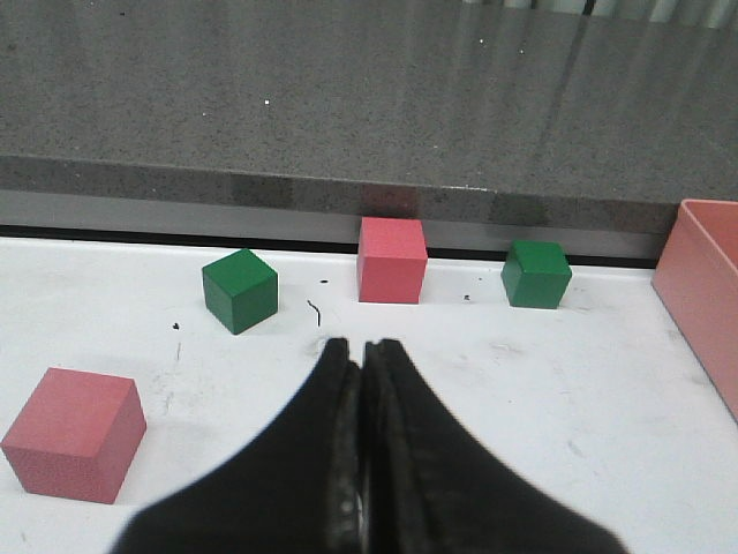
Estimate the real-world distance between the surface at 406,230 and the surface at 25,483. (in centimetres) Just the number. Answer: 35.6
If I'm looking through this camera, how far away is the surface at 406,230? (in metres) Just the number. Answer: 0.545
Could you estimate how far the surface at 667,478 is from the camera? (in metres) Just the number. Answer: 0.439
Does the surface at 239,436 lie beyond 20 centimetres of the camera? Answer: yes
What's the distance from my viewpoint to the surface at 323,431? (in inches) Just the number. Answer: 3.0
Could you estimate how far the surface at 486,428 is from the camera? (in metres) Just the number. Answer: 0.456
